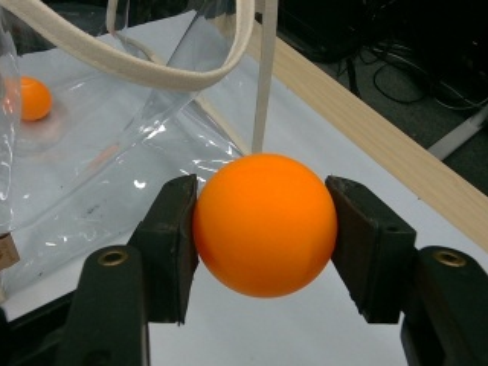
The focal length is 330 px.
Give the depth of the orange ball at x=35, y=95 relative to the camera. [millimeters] Roughly 310 mm from the viewpoint.
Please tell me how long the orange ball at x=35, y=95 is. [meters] Roughly 0.037 m at its longest.
